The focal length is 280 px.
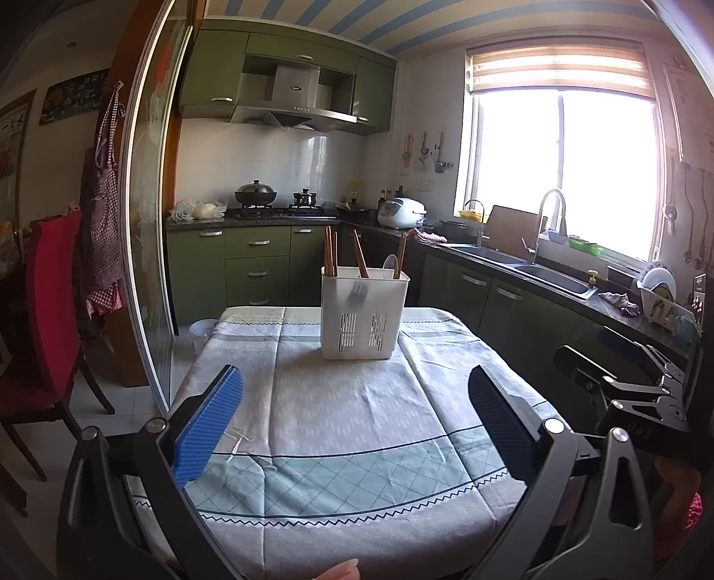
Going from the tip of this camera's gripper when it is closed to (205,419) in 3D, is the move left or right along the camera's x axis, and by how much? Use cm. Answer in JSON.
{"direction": "left", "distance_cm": 5.3}

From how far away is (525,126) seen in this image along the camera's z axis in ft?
4.230

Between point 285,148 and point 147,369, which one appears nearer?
point 147,369

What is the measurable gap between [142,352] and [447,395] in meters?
0.992

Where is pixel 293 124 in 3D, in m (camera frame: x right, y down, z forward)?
(-0.486, -1.332, 1.849)

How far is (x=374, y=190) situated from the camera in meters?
2.361

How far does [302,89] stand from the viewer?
66.18 inches

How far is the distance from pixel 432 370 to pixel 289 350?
26.5 centimetres

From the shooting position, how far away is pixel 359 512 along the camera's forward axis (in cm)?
21.5

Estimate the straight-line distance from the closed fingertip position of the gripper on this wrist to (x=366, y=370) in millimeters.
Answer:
345

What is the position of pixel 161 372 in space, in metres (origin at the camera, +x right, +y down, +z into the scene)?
(-0.894, 0.369, 1.005)

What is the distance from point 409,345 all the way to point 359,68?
231.7cm

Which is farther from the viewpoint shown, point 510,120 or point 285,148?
point 285,148

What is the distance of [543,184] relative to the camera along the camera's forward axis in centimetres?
129.5

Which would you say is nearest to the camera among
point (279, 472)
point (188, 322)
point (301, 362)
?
point (279, 472)

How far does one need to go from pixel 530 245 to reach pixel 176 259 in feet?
6.880

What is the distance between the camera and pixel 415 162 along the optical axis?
201.4 centimetres

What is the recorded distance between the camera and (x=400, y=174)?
2165 mm

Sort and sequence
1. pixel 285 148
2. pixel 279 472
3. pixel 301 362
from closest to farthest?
1. pixel 279 472
2. pixel 301 362
3. pixel 285 148

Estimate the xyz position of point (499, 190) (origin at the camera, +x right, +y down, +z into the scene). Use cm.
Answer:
(97.5, -68.9, 157.5)

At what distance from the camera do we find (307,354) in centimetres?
48.9

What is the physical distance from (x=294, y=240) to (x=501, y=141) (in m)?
1.626

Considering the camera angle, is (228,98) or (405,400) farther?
(228,98)

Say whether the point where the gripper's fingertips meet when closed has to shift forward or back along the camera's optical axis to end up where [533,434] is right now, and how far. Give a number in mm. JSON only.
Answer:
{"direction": "back", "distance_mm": 66}

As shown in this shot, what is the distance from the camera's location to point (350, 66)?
169.6 centimetres

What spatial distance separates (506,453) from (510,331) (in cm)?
105.8

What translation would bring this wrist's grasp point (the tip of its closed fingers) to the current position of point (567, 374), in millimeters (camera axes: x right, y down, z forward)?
(140, 19, 4)
